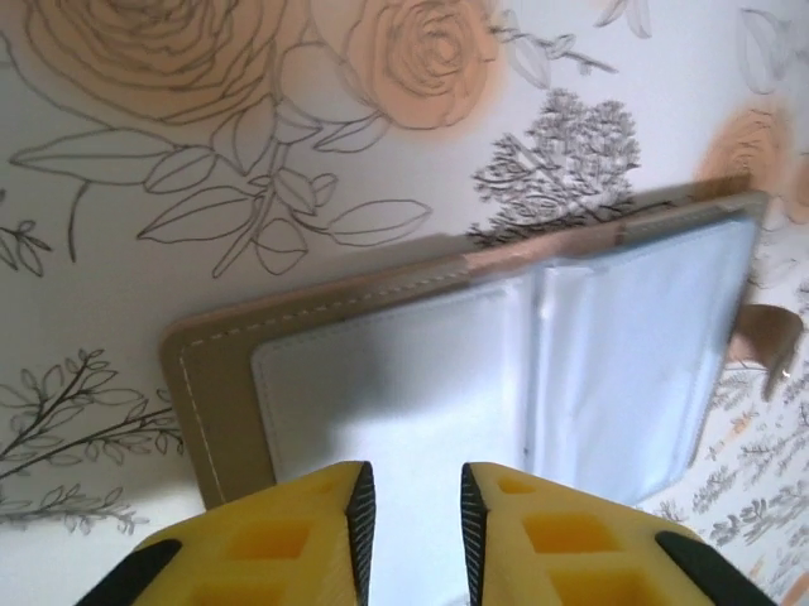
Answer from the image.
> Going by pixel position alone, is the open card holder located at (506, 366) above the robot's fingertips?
Yes.
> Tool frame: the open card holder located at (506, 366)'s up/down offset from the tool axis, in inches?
Move 0.4 inches up.
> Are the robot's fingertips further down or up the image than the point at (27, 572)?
The robot's fingertips are further up in the image.
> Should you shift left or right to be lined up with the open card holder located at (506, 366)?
It's right for the open card holder located at (506, 366).
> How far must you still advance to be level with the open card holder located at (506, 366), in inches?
1.1 inches in the pointing direction.
